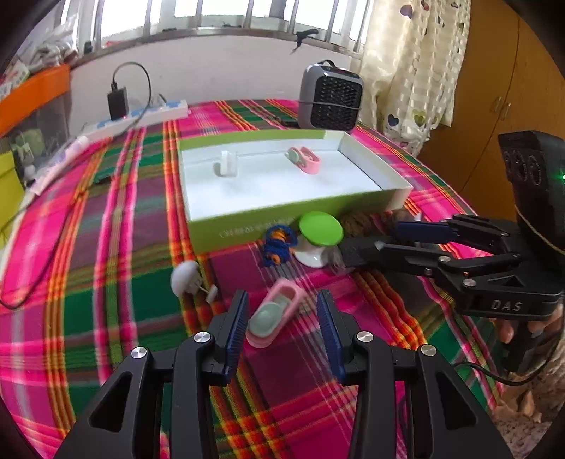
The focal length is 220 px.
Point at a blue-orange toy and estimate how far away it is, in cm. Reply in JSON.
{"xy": [281, 239], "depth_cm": 16.2}
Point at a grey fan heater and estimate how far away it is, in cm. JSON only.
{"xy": [330, 90], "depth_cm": 28.9}
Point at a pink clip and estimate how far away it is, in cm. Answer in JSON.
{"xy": [304, 158], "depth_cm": 24.9}
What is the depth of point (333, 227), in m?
0.16
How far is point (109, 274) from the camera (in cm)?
13.3
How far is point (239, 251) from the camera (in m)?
0.17
